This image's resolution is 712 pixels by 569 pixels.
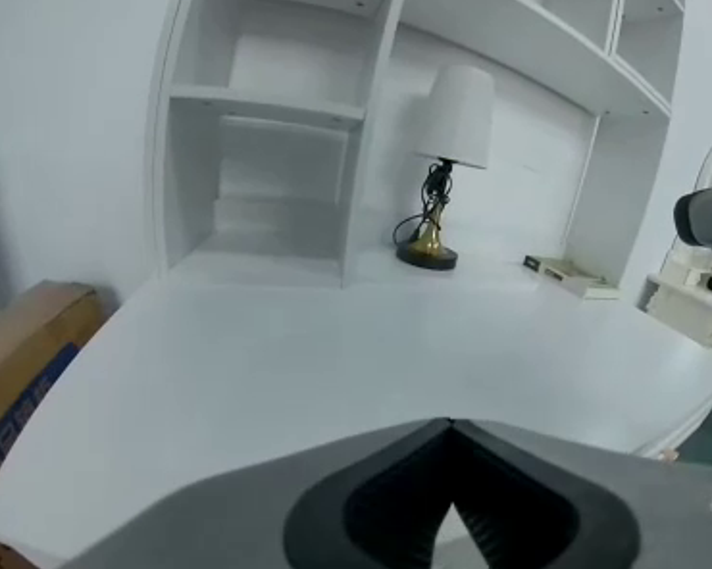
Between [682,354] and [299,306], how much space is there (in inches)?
25.90

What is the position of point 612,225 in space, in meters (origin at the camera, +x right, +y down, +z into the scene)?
(0.676, -0.163, 0.570)

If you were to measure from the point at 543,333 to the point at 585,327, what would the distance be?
11.7 cm

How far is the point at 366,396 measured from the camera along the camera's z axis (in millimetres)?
252

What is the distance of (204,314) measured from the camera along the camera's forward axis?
34.9 centimetres

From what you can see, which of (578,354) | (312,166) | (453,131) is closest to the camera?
(578,354)

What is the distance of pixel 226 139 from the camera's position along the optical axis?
561 millimetres

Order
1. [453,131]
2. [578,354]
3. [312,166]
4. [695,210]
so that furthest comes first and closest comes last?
[312,166] → [453,131] → [578,354] → [695,210]

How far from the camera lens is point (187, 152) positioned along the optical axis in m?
0.42

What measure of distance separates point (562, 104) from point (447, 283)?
632 millimetres

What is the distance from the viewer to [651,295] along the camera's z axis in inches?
38.05

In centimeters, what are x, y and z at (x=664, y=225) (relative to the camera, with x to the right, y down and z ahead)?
(133.3, -26.9, 80.0)

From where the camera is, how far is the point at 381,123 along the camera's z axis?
1.906 ft

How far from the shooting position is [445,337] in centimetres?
35.3

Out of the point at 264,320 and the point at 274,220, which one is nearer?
the point at 264,320

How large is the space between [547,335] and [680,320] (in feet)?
3.86

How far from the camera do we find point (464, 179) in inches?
25.53

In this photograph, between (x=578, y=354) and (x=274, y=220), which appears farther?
(x=274, y=220)

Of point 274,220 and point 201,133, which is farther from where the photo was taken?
point 274,220

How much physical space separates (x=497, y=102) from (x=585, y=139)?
0.34 metres

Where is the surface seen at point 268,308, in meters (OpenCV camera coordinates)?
(-0.111, 0.030, 0.379)

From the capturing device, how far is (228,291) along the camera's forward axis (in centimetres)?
40.9

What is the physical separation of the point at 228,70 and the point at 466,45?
0.50 metres
